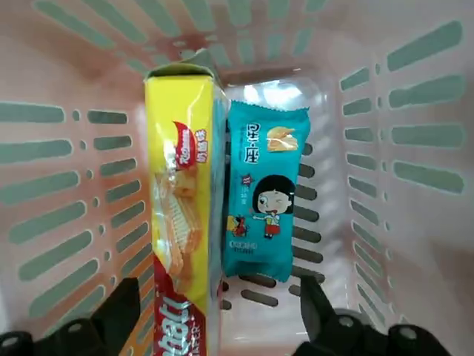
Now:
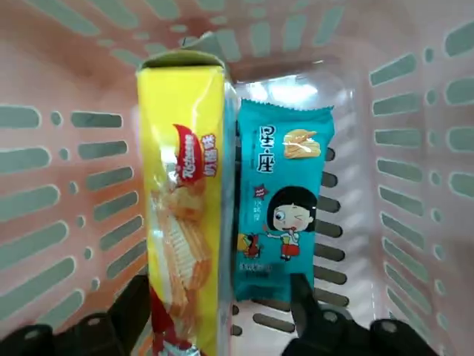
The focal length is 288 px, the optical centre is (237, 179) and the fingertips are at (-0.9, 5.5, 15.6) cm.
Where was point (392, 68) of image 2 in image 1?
[355, 77]
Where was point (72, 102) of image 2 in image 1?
[88, 102]
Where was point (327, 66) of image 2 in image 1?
[305, 73]
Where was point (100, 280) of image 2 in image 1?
[111, 253]
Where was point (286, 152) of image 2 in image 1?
[269, 146]
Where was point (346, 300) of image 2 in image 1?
[322, 278]
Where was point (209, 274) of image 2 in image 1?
[200, 241]
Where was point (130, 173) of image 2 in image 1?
[134, 164]
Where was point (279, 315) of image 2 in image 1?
[264, 291]
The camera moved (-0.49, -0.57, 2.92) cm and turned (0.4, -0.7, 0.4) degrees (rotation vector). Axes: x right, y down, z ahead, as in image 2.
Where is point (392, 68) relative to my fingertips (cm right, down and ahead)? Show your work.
Match in image 1: (355, 77)
Lens distortion: small
With the camera's turn undone = (355, 77) rotated by (-0.4, 0.7, -0.4) degrees = (358, 78)
Disparity in x = 358 - 392 = -34 px
Pixels from centre = 358 - 237 = 121 px
Depth = (focal length × move right - pixels from centre × move ahead) / disparity = (288 × (-0.49) - 121 × 2.92) / (-34) = (-141.12 - 353.32) / (-34) = -494.44 / (-34) = 14.5 cm
Right of the camera = (x - centre x) × depth / focal length = (392 - 237) × 14.5 / 288 = 7.8 cm
Down from the camera = (y - centre y) × depth / focal length = (68 - 179) × 14.5 / 288 = -5.6 cm
Offset = (right, down, depth) - fingertips = (7.8, -5.6, 14.5) - (-0.9, 5.5, 15.6) = (8.7, -11.1, -1.1) cm
Between the fingers? no
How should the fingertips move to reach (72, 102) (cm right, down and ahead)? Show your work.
Match in image 1: (88, 102)
Lens distortion: small
With the camera's turn undone = (88, 102) rotated by (-0.4, 0.7, -0.4) degrees = (92, 106)
Disparity in x = 92 - 72 = 20 px
Pixels from centre = 92 - 237 = -145 px
Depth = (focal length × move right - pixels from centre × move ahead) / disparity = (288 × (-0.49) - (-145) × 2.92) / 20 = (-141.12 - (-423.4)) / 20 = 282.28 / 20 = 14.1 cm
Right of the camera = (x - centre x) × depth / focal length = (72 - 237) × 14.1 / 288 = -8.1 cm
Down from the camera = (y - centre y) × depth / focal length = (102 - 179) × 14.1 / 288 = -3.8 cm
Offset = (right, down, depth) - fingertips = (-8.1, -3.8, 14.1) - (-0.9, 5.5, 15.6) = (-7.2, -9.3, -1.5) cm
Between the fingers? no
